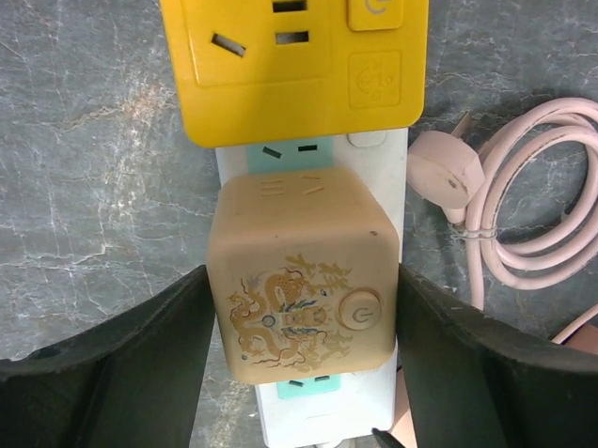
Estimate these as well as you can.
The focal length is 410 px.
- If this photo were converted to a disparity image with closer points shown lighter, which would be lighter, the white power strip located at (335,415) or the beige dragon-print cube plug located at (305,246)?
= the beige dragon-print cube plug
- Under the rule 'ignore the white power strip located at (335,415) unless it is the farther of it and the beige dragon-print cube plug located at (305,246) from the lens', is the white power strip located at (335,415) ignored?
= no
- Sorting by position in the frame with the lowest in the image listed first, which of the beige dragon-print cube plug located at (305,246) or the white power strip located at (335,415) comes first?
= the white power strip
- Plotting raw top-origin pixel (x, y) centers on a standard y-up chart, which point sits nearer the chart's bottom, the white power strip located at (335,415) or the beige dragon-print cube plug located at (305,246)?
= the beige dragon-print cube plug
